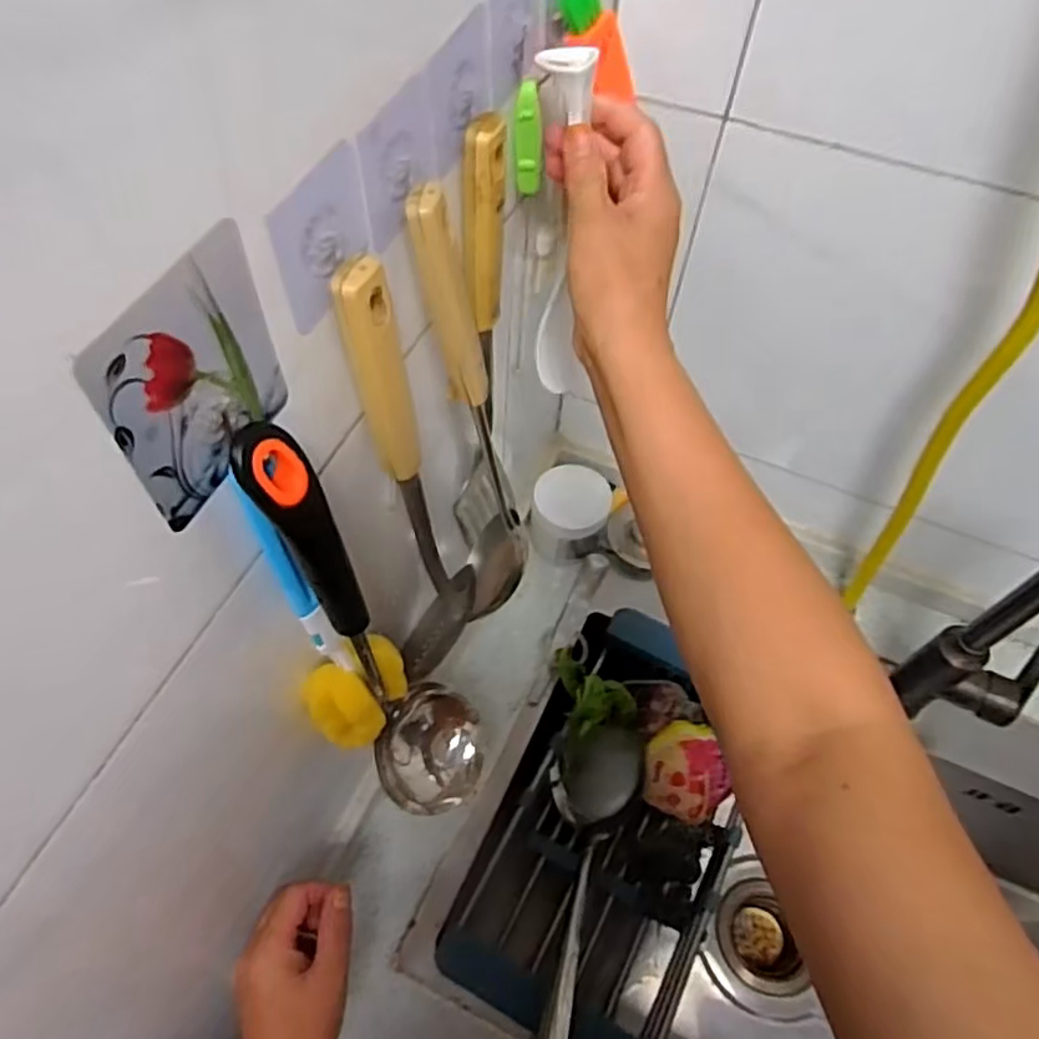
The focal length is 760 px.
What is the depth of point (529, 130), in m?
0.412
